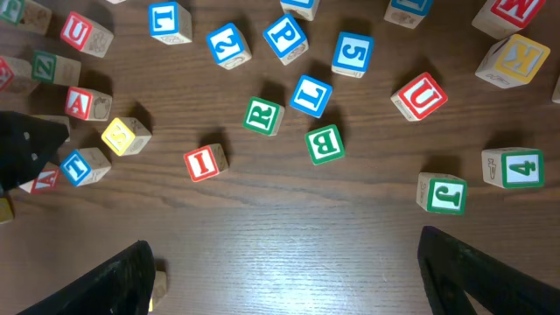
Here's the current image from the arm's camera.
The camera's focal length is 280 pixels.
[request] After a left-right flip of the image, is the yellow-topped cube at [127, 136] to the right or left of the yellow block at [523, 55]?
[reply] right
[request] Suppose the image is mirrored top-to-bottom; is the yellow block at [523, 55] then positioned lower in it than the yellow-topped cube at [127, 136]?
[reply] yes
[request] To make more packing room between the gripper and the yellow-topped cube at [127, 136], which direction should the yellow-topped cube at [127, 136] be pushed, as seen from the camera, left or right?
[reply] left
